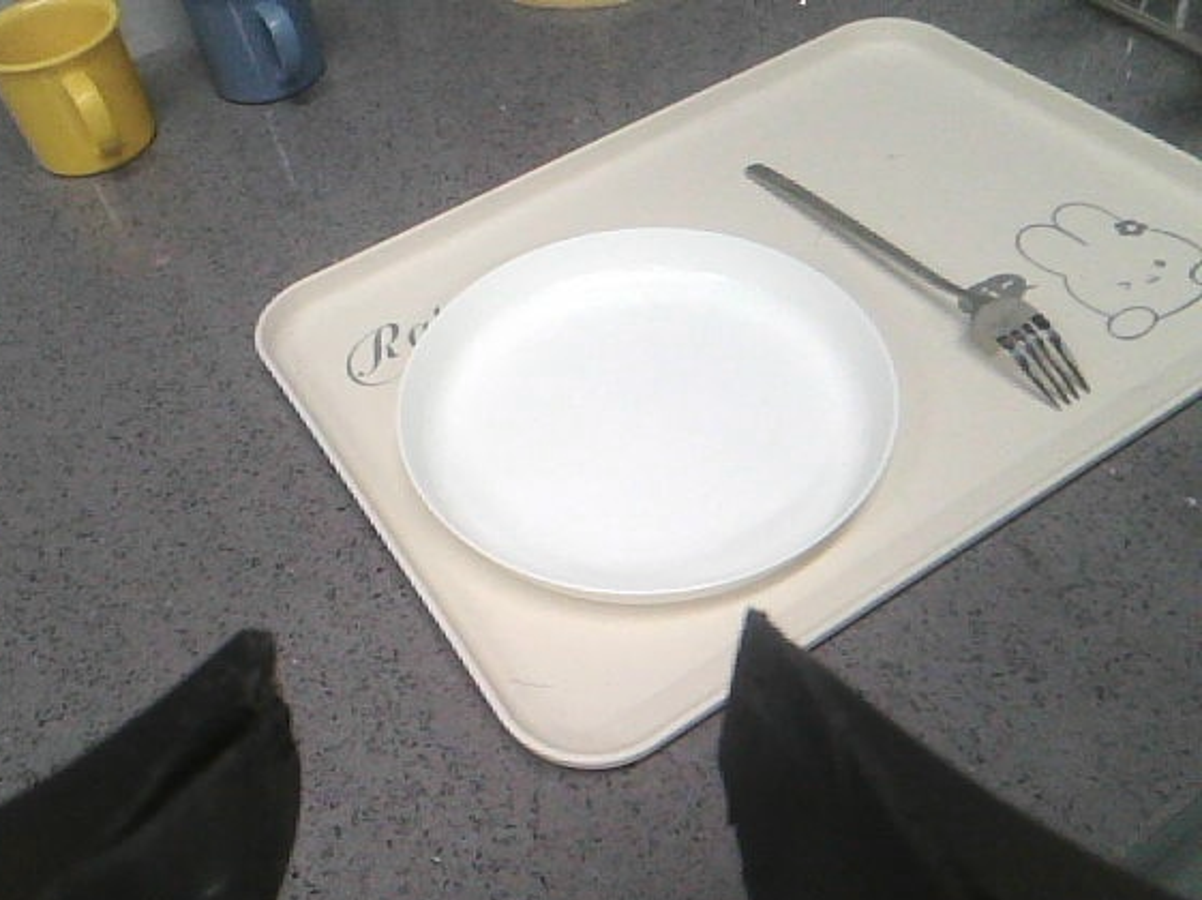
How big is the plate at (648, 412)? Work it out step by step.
Real span: about 18.2 cm
Edges: (399, 414), (896, 414)
Span in pixels = 896 - 399 = 497 px
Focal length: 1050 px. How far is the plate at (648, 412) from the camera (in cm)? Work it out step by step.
Distance from the camera = focal length * real span / span in pixels = 1050 * 18.2 / 497 = 38.5 cm
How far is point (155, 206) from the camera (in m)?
0.543
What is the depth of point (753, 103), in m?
0.532
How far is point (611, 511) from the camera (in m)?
0.378
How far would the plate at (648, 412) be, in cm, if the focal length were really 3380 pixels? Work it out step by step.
Distance from the camera = focal length * real span / span in pixels = 3380 * 18.2 / 497 = 123.8 cm
